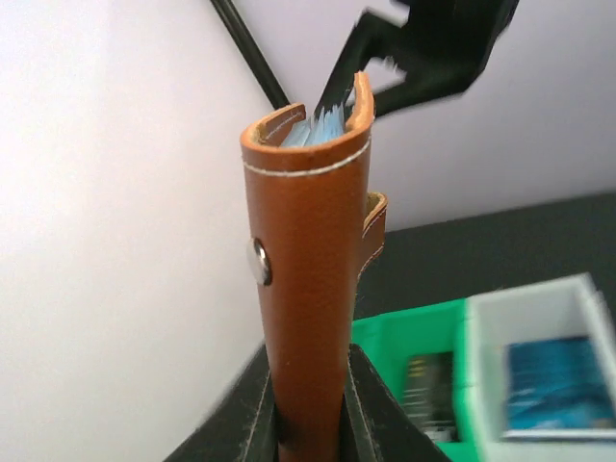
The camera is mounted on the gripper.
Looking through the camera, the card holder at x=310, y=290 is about 55mm away.
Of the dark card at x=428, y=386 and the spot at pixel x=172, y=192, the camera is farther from the spot at pixel x=172, y=192.
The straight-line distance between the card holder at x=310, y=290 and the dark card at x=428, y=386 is 460mm.
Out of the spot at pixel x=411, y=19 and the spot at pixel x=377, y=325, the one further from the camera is the spot at pixel x=377, y=325.
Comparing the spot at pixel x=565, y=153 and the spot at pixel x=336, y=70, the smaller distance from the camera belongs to the spot at pixel x=336, y=70.
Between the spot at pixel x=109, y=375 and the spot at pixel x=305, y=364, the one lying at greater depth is the spot at pixel x=109, y=375.
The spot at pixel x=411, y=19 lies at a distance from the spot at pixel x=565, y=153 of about 611mm.
